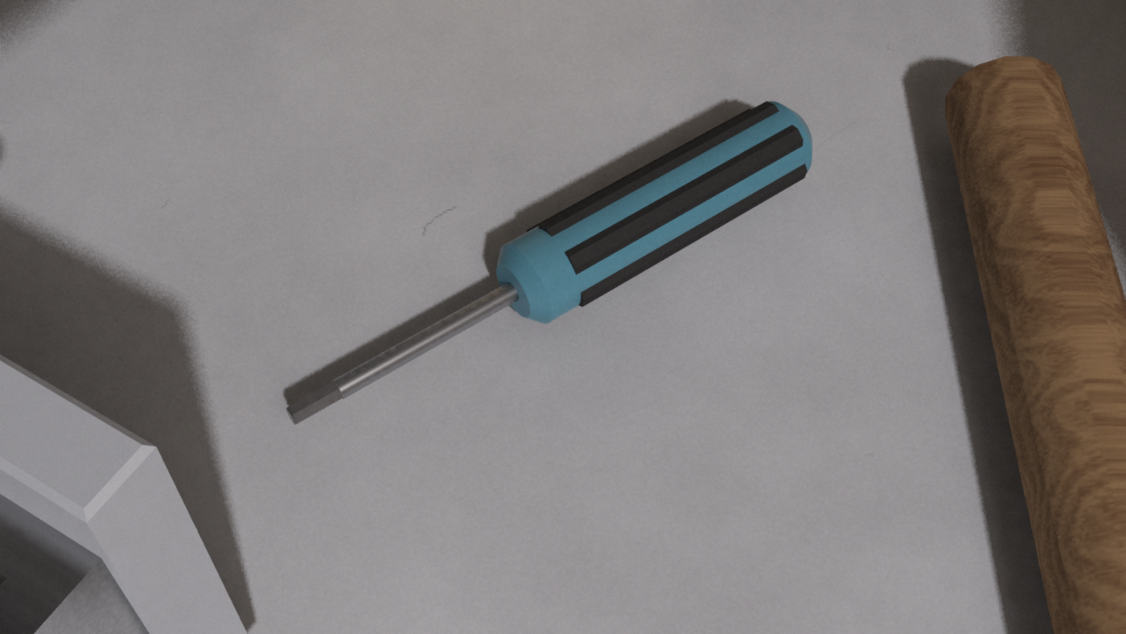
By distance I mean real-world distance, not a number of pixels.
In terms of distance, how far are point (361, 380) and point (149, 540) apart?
3.18 inches

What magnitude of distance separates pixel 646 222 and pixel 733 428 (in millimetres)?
44

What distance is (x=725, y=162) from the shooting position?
0.27 m

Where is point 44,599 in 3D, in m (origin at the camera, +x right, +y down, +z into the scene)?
(-0.063, 0.034, 0.159)

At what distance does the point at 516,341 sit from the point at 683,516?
0.164 ft

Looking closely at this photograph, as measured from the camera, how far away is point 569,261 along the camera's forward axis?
9.96 inches

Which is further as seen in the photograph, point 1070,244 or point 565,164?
point 565,164

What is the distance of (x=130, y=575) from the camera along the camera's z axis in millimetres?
166

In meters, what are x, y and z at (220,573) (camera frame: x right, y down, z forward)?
(-0.061, 0.046, 0.233)

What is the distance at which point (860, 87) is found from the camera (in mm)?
306

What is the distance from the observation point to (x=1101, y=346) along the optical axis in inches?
9.10

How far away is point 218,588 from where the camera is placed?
0.19 meters

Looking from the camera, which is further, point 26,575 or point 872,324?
point 872,324

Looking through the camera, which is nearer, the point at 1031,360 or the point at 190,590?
the point at 190,590

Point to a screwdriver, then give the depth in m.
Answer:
(617,232), 0.256 m

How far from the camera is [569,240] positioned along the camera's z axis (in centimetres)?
25.4

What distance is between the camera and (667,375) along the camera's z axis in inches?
10.15

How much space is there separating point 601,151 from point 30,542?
16.4 cm
